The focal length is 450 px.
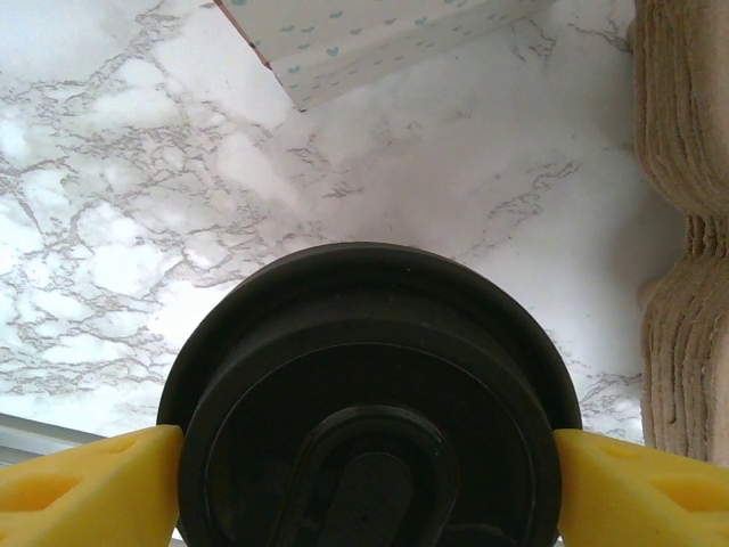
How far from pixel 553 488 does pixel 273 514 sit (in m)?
0.053

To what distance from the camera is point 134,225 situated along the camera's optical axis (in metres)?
0.195

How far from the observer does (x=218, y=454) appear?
0.271ft

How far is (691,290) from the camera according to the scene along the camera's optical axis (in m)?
0.140

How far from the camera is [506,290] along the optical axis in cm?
19.9

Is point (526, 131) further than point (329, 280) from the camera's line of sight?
Yes

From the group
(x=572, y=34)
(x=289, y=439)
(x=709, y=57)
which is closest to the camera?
(x=289, y=439)

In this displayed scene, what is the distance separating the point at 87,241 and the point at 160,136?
0.187 ft

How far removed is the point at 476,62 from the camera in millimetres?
182

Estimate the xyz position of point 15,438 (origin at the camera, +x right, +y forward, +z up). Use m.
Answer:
(-0.167, 0.213, -0.077)

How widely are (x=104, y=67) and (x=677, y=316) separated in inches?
9.18

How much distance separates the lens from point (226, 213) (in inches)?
7.62

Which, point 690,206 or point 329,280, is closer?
point 329,280

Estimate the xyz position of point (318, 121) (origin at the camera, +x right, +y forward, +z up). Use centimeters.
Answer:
(-1.9, 18.7, 6.5)

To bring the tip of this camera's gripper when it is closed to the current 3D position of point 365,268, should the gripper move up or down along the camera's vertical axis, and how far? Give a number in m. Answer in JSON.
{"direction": "up", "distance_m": 0.037}

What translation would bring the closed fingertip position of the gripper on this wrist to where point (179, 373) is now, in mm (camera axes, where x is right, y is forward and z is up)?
(-39, 1, 15)

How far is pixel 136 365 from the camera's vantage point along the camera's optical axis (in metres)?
0.206

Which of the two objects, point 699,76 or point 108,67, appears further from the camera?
point 108,67

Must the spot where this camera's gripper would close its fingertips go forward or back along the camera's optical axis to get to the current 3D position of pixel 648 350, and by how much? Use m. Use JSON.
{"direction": "forward", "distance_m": 0.062}

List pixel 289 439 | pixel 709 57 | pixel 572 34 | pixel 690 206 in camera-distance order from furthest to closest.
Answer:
1. pixel 572 34
2. pixel 690 206
3. pixel 709 57
4. pixel 289 439

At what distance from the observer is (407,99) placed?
7.28 inches

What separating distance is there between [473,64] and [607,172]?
73mm

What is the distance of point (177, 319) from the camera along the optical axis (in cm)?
20.2

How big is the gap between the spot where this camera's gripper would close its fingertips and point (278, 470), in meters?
0.019

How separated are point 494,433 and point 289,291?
4.8cm

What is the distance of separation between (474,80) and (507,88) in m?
0.014

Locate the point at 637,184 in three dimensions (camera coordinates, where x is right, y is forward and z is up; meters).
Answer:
(0.116, 0.190, 0.040)
